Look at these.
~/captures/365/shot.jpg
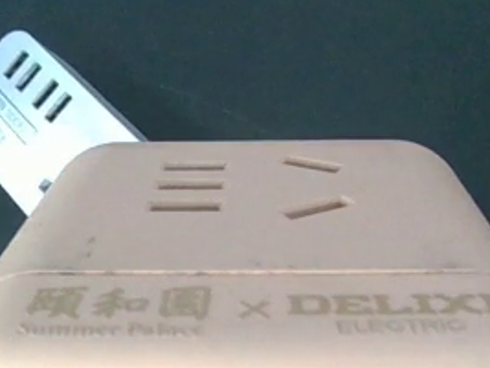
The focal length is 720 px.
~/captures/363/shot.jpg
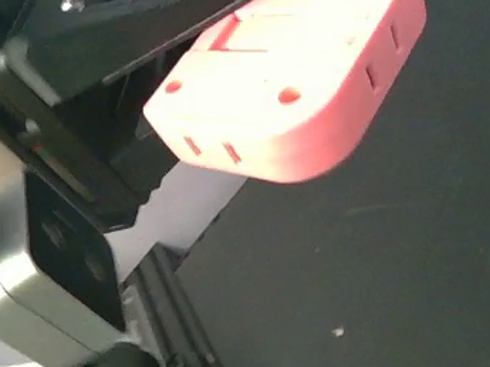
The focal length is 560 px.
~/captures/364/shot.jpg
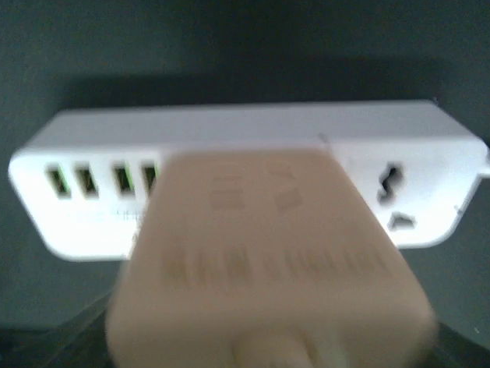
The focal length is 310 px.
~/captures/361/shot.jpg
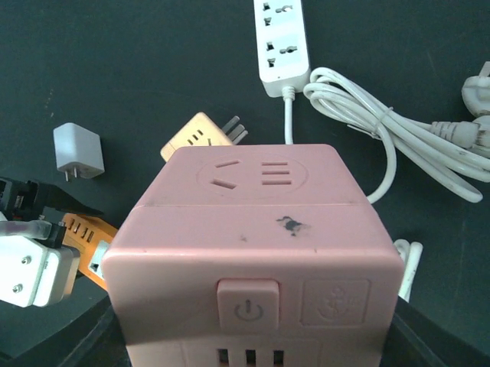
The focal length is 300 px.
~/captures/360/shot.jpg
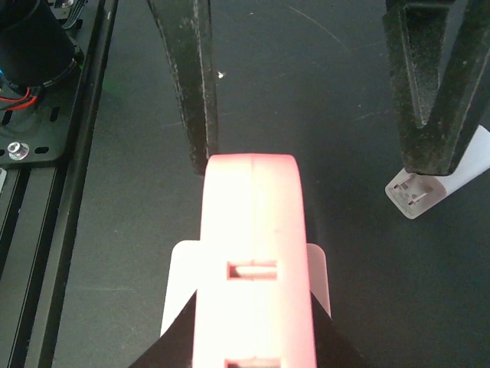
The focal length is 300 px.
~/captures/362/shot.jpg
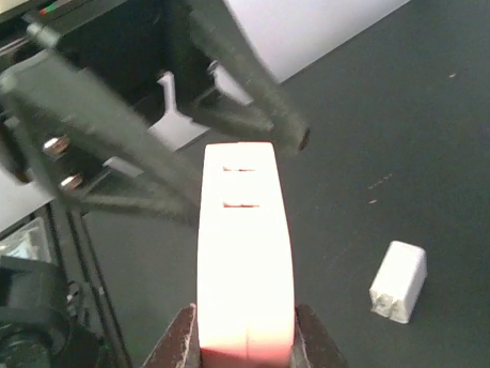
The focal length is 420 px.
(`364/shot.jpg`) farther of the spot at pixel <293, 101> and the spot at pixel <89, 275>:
the spot at pixel <89, 275>
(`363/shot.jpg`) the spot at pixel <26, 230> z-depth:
12.5 cm
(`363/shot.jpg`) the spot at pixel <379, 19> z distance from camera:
12.1 cm
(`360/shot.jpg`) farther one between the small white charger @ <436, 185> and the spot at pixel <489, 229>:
the spot at pixel <489, 229>
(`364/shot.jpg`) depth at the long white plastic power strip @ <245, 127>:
9.9 cm
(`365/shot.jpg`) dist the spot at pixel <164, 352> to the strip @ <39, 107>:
23.7 cm
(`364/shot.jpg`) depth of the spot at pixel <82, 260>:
16.7 cm
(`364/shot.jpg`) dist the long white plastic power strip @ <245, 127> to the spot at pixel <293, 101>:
3.0 cm
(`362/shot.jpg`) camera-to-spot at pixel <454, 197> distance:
43.4 cm
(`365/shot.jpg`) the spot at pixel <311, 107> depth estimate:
26.8 cm
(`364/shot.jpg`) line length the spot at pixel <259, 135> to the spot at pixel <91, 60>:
6.6 cm
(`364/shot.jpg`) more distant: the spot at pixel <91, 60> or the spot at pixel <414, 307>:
the spot at pixel <91, 60>
